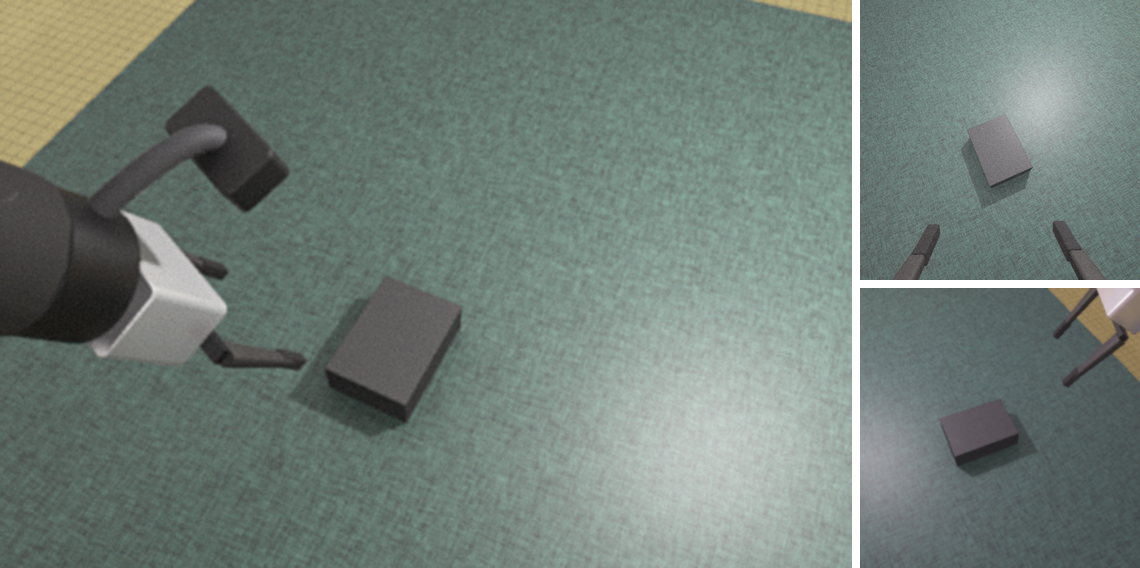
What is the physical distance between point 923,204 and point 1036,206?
0.217 metres

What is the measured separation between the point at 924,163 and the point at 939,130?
79mm

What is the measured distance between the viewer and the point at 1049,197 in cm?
32.7

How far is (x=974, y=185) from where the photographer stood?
33.9 cm

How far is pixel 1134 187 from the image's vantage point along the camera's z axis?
329mm

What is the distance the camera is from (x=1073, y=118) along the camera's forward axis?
385 millimetres

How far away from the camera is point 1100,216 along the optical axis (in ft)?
1.027

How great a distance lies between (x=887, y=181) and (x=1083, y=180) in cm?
39.3

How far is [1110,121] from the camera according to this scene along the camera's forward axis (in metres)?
0.379

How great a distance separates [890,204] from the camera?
0.331 meters

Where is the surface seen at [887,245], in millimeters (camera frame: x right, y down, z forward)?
(-206, 191, 305)

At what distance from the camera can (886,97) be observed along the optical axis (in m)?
0.421

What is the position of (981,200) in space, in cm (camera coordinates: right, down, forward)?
(-3.7, 11.7, 32.8)

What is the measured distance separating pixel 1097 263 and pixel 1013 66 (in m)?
0.443

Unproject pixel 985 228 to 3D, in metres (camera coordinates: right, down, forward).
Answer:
(-0.028, 0.162, 0.311)

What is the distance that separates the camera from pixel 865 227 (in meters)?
0.317
